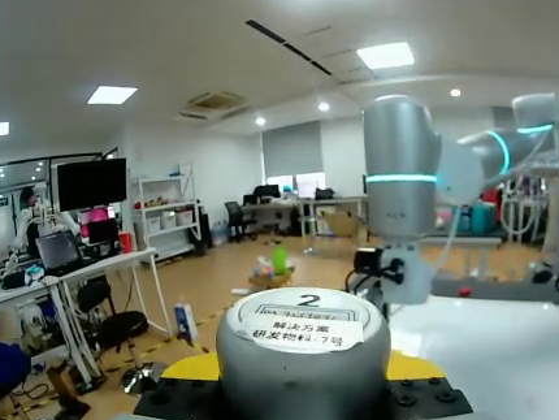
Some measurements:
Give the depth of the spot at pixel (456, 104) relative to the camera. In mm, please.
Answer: 4000
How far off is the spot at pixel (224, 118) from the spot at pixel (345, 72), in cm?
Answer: 253.9
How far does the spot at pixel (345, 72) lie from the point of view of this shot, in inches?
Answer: 132.4
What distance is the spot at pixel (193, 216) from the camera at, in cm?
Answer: 504.3
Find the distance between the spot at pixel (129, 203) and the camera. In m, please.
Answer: 4.352
